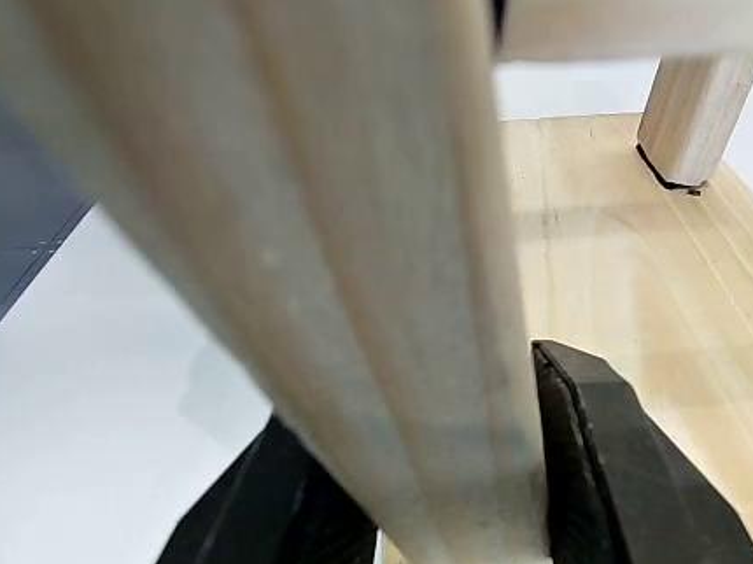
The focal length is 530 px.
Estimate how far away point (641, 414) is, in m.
0.07
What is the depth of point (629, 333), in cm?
18.0
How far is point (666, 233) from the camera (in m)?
0.23
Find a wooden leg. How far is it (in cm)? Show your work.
Pixel: (697, 95)
Opposite edges: (650, 95), (732, 126)
Size in the image = √((732 - 650)² + (126 - 95)²) = 88 px
Real size ≈ 4.2 cm
Distance from the camera = focal length × real size / size in the image = 530 × 4.2 / 88 = 25.3 cm
